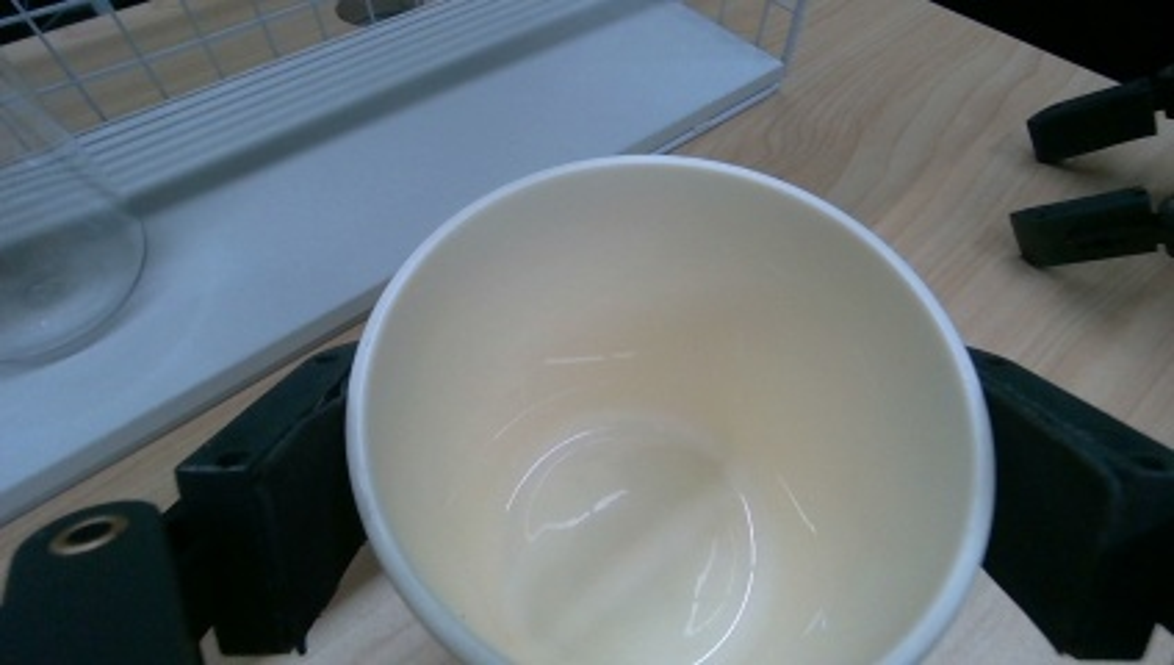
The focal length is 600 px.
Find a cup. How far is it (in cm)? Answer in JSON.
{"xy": [665, 417], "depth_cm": 12.7}
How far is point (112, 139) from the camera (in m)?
0.247
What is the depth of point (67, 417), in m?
0.177
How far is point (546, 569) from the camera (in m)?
0.112
